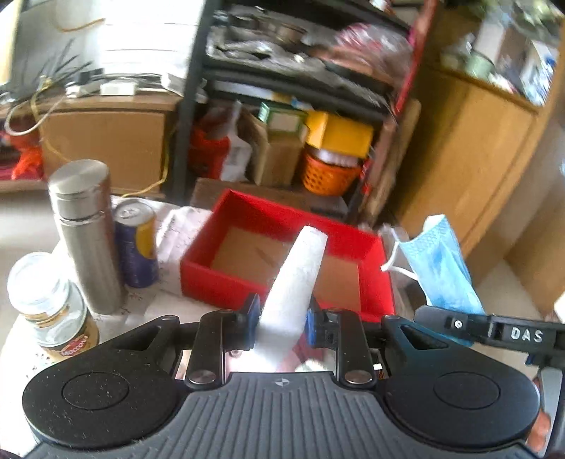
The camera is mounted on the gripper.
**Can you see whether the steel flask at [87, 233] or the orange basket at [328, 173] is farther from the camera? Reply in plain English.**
The farther one is the orange basket.

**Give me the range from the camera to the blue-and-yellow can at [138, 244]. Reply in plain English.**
Around 271 mm.

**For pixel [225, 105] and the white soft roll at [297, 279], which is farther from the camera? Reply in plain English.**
That's pixel [225, 105].

